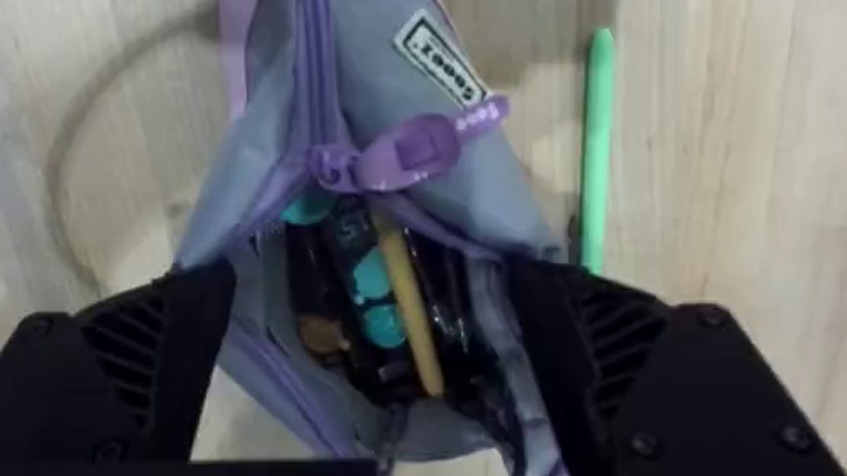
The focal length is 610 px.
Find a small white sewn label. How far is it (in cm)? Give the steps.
Position in the image: (430, 49)
Endpoints: (406, 25), (481, 99)
Apparent size = √((481 − 406)² + (99 − 25)²) = 105 px
Actual size ≈ 3.5 cm
Depth = focal length × actual size / apparent size = 610 × 3.5 / 105 = 20.3 cm
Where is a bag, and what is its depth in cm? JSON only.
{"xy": [366, 109], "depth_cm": 18.2}
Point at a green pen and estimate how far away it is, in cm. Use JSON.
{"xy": [601, 52], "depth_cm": 24.9}
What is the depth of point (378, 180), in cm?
19.5
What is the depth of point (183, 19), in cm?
24.1
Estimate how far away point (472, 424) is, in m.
0.25
